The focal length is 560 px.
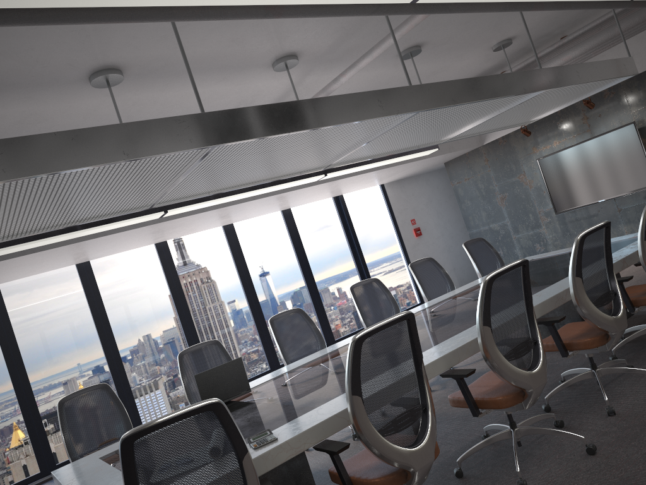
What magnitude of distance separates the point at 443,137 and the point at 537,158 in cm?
408

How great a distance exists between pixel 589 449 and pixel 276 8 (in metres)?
2.94

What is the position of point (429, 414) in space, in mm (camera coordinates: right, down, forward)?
(518, 838, 2727)

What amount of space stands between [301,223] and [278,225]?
0.46 meters

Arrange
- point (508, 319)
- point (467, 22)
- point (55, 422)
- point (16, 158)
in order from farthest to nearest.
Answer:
point (55, 422), point (467, 22), point (508, 319), point (16, 158)

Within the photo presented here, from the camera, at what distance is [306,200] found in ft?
30.3

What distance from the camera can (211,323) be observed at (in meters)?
8.65

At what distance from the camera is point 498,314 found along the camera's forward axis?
10.5 ft

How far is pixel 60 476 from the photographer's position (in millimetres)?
3546

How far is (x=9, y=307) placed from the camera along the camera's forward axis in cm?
727

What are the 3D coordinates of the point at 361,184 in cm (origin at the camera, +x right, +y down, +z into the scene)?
(66, -99, 964)

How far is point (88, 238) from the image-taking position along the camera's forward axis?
6.09 meters

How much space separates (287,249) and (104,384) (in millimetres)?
5431

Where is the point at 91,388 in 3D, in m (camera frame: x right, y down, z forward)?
(-1.82, 1.15, 4.39)

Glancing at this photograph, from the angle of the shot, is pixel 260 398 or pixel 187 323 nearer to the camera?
pixel 260 398

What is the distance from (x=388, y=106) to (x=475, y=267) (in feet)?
11.4

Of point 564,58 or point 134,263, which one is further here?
point 134,263

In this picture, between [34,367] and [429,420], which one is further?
[34,367]

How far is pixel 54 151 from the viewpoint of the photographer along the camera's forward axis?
261 centimetres

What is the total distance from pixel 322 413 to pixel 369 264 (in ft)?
24.8

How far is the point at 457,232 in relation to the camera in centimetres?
1179

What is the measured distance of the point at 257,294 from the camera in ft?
30.1

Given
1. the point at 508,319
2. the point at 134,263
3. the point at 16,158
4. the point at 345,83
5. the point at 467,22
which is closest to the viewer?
the point at 16,158
